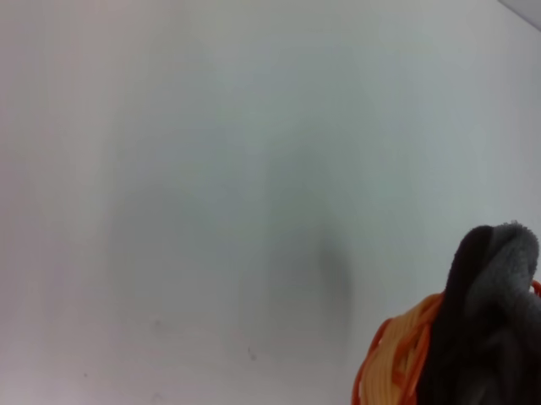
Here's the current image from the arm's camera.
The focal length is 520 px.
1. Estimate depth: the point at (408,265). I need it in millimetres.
356
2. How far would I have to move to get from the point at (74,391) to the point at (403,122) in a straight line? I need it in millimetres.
267
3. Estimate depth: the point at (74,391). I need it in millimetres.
218
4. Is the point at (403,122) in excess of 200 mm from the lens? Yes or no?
Yes
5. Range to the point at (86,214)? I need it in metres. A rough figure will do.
0.23
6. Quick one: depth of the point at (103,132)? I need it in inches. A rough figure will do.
9
